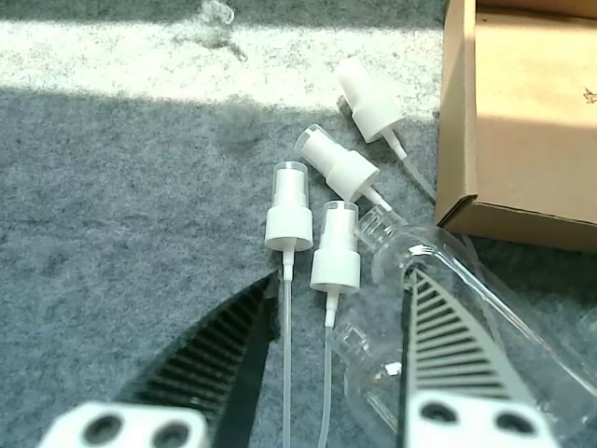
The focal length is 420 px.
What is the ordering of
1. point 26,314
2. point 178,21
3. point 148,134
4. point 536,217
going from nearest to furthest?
point 536,217, point 26,314, point 148,134, point 178,21

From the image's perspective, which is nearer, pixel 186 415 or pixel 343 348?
pixel 186 415

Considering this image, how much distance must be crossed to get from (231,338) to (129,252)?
0.125 m

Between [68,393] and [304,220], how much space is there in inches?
5.23

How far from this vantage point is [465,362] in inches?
3.85

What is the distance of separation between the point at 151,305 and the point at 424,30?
0.217m

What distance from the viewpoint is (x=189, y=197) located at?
220 millimetres

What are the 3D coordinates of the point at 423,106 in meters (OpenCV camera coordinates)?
(0.070, -0.064, 0.234)

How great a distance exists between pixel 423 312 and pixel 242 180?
131 mm

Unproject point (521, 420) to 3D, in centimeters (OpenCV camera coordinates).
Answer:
(4.1, 3.6, 7.7)

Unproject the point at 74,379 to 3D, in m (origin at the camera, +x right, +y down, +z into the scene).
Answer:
(-0.102, 0.072, 0.193)

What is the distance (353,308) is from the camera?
200mm

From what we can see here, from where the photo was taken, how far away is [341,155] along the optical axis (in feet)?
0.675

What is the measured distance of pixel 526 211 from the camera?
16.9cm

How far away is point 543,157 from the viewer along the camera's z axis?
8.66 inches

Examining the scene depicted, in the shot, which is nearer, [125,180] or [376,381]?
[376,381]

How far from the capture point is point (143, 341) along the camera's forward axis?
19.8cm

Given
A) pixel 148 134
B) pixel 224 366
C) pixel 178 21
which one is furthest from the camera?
pixel 178 21

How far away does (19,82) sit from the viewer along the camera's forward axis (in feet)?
0.806

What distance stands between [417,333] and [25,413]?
0.597 feet

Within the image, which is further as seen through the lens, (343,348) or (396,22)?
(396,22)

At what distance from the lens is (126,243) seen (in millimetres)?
213
